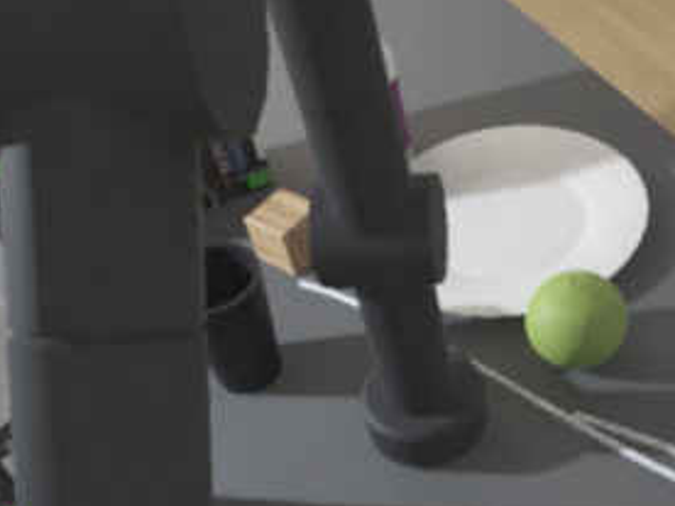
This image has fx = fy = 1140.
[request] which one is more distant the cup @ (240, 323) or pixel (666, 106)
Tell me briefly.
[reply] I'd go with pixel (666, 106).
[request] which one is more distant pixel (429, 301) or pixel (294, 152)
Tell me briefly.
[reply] I'd go with pixel (294, 152).
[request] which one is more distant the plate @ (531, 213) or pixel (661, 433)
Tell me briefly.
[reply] I'd go with the plate @ (531, 213).
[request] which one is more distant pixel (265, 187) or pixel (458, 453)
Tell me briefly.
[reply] I'd go with pixel (265, 187).
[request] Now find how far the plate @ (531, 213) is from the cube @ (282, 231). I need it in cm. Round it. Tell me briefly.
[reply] The distance is about 18 centimeters.
